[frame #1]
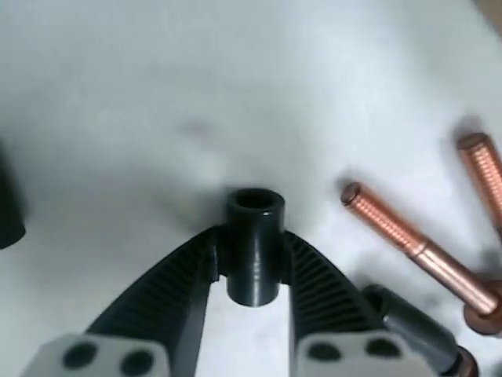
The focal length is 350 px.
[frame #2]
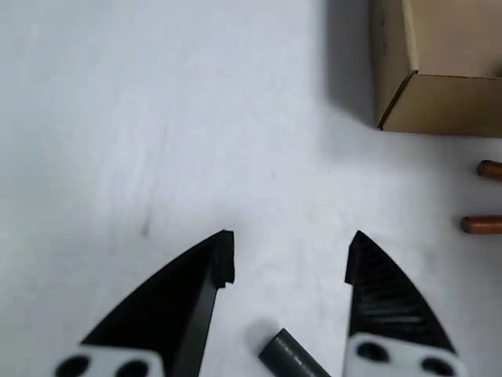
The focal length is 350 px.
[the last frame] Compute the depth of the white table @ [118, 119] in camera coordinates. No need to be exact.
22 centimeters.
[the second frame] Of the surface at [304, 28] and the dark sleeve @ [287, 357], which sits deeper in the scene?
The surface at [304, 28].
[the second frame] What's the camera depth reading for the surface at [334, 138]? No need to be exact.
21 centimeters.
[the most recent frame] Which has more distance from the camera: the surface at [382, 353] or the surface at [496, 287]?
The surface at [496, 287].
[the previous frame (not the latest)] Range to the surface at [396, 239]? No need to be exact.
12 centimeters.
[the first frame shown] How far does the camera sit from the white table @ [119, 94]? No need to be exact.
10 centimeters.
